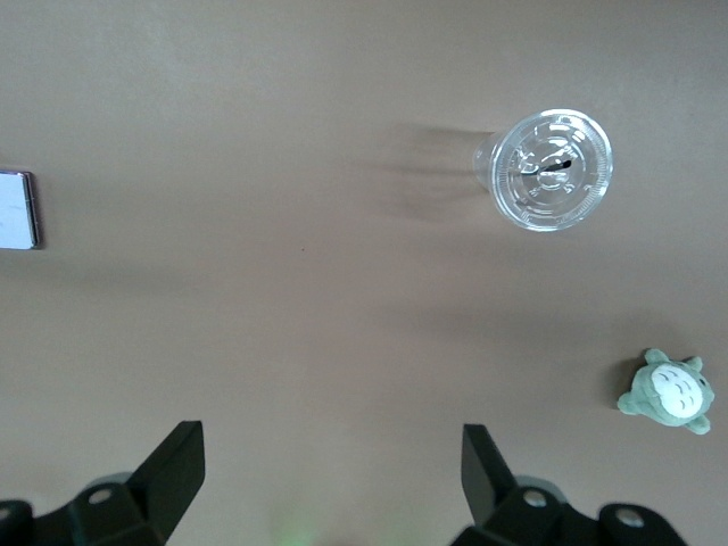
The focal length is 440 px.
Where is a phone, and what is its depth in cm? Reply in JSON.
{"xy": [17, 209], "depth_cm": 47.7}
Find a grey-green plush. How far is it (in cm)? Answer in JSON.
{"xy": [669, 393], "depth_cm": 51.9}
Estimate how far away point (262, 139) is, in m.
0.477
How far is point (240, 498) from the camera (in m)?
0.628
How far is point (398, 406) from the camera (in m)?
0.585
